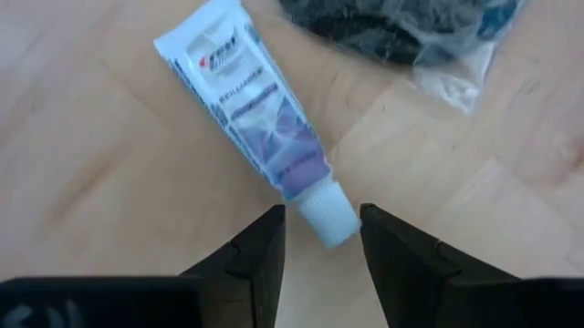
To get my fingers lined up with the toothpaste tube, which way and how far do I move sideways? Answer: left: 3.7 cm
